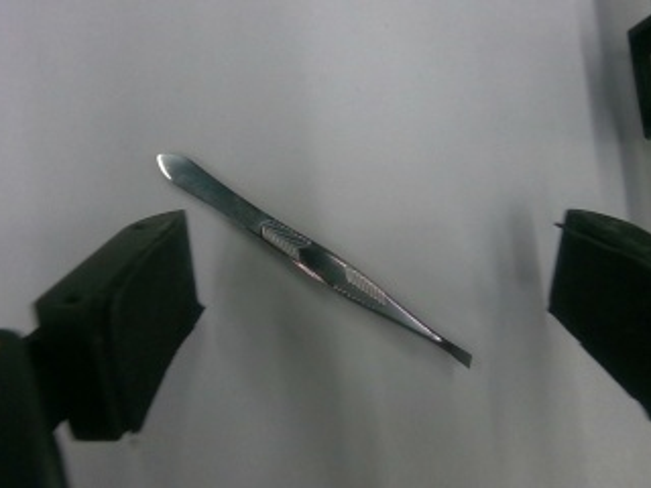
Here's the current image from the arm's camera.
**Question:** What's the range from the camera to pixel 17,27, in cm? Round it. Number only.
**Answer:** 11

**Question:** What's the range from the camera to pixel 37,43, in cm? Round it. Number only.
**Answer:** 11

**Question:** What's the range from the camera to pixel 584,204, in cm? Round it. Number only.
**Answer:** 11

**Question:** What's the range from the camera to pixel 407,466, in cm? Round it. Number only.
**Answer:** 10

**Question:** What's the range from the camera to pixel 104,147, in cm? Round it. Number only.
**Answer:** 11

